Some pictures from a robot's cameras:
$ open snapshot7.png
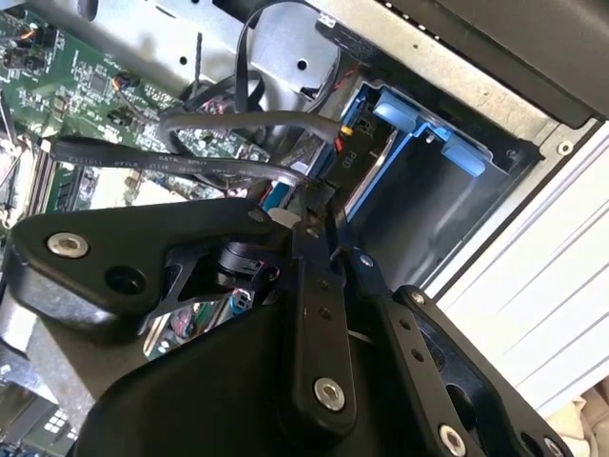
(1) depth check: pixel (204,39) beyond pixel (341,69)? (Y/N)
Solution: Y.
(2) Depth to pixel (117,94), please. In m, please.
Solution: 0.287
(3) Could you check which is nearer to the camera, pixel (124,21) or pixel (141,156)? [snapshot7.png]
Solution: pixel (141,156)
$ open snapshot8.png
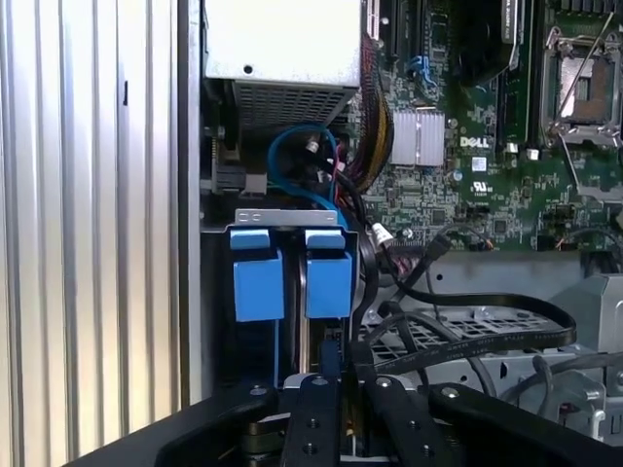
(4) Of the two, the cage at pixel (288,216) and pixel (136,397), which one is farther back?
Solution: pixel (136,397)
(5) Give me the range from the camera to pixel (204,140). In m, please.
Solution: 0.164
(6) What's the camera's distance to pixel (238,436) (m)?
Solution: 0.103
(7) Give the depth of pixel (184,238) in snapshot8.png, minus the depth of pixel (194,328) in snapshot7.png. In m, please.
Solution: -0.139
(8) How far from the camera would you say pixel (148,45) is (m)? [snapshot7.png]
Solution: 0.282
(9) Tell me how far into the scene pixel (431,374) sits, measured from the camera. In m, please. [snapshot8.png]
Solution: 0.244
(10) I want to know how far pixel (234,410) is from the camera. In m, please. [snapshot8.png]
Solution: 0.100
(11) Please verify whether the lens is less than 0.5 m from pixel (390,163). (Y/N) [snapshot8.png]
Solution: Y.
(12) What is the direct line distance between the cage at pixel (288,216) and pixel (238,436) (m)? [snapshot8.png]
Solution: 0.088
